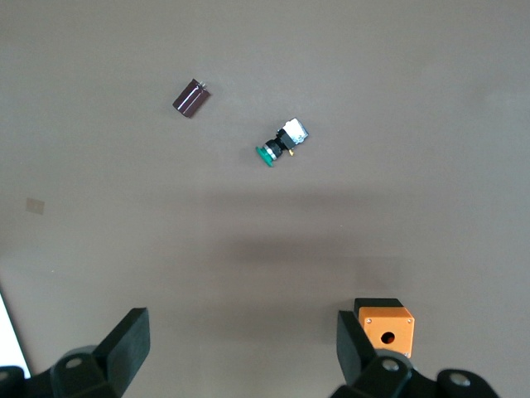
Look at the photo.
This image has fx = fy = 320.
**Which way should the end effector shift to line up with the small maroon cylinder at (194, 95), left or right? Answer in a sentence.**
The lateral correction needed for the small maroon cylinder at (194, 95) is to the left.

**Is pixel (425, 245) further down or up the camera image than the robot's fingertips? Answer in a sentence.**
In the camera image, pixel (425, 245) appears further up.

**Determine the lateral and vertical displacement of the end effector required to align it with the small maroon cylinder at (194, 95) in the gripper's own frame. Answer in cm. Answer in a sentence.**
To line the gripper up with the small maroon cylinder at (194, 95) in its own frame, it should move 9.4 cm to the left and 17.7 cm up.

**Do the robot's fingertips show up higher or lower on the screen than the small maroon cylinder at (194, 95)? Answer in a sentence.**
In the image, the robot's fingertips appear lower than the small maroon cylinder at (194, 95).

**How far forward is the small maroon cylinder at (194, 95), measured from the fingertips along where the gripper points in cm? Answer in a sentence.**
In the gripper's forward direction, the gap from the tips to the small maroon cylinder at (194, 95) measures 33.2 cm.

